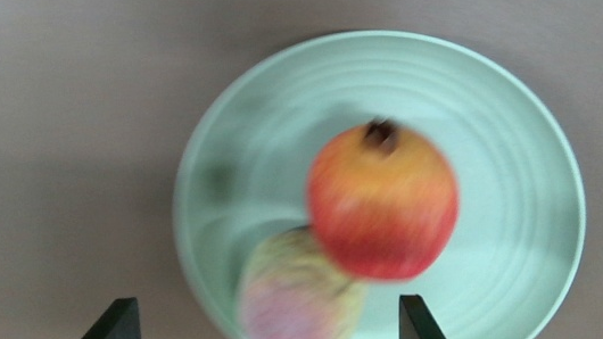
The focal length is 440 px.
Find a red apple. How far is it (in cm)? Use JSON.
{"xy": [382, 187], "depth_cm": 19.6}
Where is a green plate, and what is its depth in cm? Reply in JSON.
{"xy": [502, 278], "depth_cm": 26.6}
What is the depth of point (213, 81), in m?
0.264
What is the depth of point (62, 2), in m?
0.264
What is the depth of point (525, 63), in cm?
23.8
